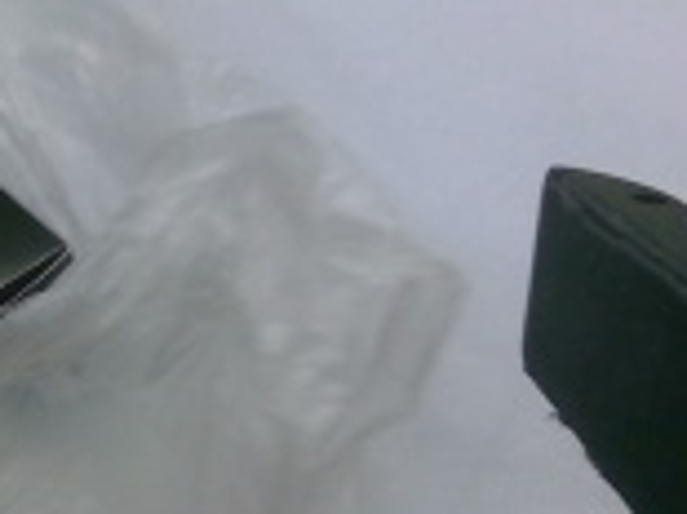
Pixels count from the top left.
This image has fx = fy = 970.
Q: Tell me how far it is between point [241, 55] and point [600, 281]. In millimetres, please.
A: 272
Q: For this image, determine the depth of point [600, 281]. In millimetres, please.
A: 92
Q: Can you tell how far point [511, 294] is from the camera? In millimetres, please.
A: 276
Q: what is distance between point [427, 423] and point [511, 294]
In millimetres, please.
A: 47
Q: What's the as-the-crow-flies distance from point [254, 33] to point [361, 232]? In millimetres, please.
A: 112
